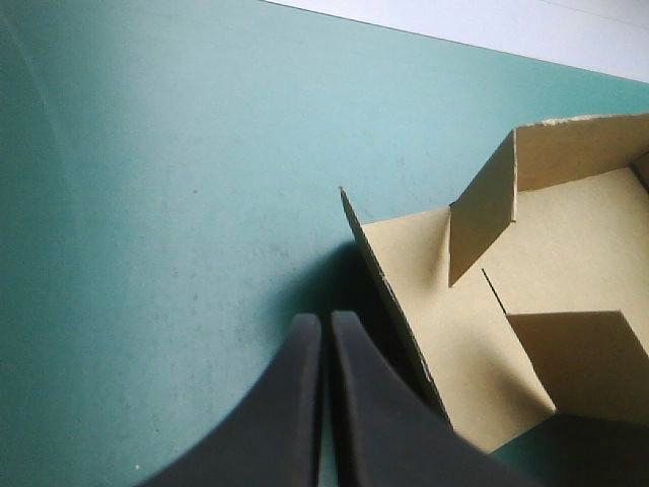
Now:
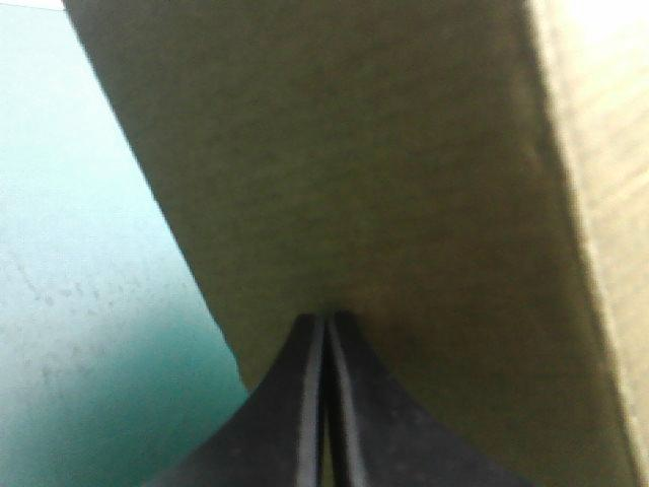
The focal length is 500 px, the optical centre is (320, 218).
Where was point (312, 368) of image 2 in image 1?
on the gripper
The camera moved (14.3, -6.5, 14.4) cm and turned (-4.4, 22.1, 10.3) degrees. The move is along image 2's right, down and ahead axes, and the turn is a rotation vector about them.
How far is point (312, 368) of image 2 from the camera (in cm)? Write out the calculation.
Match in image 1: it moves with the camera, so can't triangulate
Depth by eye: about 9.0 cm
